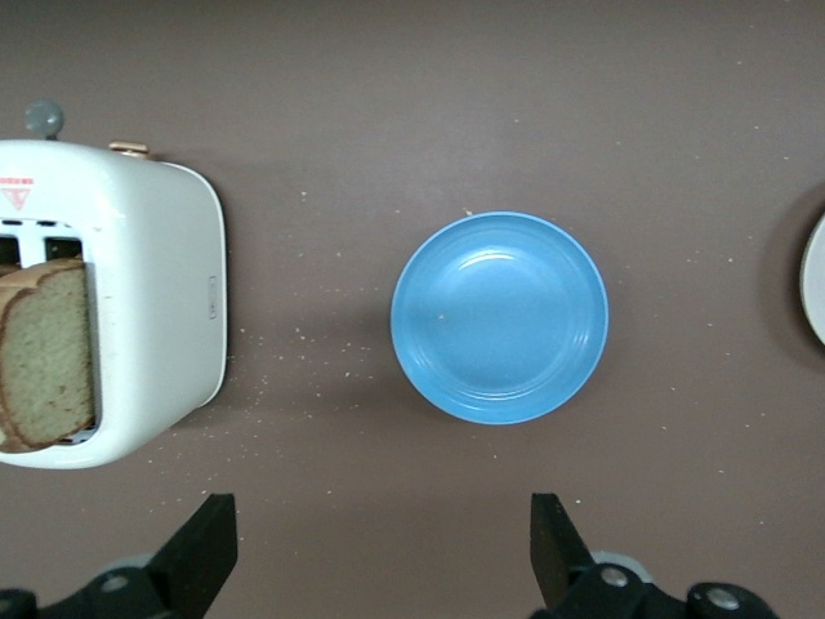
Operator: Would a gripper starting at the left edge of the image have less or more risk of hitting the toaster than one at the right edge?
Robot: more
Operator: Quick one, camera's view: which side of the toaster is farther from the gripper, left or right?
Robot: left
